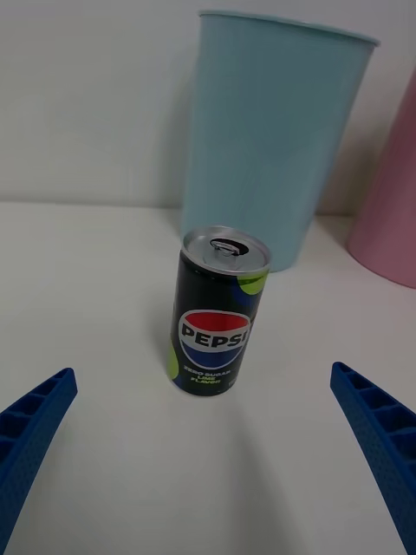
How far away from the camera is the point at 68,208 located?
1.476 ft

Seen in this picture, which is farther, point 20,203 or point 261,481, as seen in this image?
point 20,203

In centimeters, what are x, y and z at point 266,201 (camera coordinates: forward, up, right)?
(33.1, 7.5, 5.8)

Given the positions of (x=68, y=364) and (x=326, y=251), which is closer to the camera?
(x=68, y=364)

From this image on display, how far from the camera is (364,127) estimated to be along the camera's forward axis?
0.49 m

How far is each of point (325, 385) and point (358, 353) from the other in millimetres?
58

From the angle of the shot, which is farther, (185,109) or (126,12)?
(185,109)

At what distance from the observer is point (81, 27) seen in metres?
0.36

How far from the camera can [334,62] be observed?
266mm

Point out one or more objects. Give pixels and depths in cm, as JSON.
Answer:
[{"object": "pink bin", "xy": [391, 209], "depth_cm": 39.0}, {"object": "light blue bin", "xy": [273, 131], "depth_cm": 29.4}, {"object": "small dark aluminum can", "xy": [217, 312], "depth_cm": 18.9}]

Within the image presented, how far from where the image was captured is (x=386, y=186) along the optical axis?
392 mm

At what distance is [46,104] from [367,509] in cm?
47.3

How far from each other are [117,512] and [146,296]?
0.604 ft

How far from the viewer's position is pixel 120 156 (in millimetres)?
440

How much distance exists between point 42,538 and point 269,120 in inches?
12.34

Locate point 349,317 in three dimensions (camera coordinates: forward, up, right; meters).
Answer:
(0.336, -0.038, 0.142)

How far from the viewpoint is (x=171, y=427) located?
20.8 cm

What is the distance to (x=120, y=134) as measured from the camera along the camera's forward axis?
0.42m
